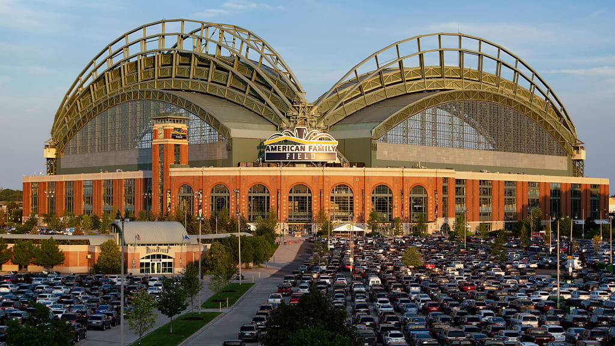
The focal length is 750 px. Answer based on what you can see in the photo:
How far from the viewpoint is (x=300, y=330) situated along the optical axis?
36.7 meters

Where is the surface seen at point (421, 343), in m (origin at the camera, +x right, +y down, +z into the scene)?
(6.69, 10.01, 44.31)

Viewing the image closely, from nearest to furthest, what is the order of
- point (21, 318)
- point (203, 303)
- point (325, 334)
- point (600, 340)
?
point (325, 334)
point (600, 340)
point (21, 318)
point (203, 303)

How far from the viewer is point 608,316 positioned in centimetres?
5259

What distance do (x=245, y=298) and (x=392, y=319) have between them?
23167 mm

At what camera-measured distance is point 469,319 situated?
52844mm

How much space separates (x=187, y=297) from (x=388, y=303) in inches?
709

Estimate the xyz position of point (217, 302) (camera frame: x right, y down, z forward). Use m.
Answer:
(-8.29, 11.87, 69.19)

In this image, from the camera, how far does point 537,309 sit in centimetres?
5991

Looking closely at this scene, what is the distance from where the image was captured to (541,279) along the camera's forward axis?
257 feet

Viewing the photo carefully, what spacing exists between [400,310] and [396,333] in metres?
14.6

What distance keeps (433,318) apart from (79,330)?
25.0 metres

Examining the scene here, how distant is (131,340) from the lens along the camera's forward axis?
51.8 metres

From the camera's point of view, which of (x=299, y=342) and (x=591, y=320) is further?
(x=591, y=320)

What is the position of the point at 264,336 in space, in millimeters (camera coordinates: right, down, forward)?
(-2297, 8756, 40344)

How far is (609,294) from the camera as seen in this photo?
66750mm

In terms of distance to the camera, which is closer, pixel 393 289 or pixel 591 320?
pixel 591 320

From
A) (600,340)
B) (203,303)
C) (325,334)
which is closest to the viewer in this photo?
(325,334)

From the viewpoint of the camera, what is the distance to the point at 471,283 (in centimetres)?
7462

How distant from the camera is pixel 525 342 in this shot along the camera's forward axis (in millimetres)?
45094

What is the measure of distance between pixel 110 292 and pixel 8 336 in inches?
1303

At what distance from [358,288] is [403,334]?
847 inches

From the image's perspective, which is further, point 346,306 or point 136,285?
point 136,285
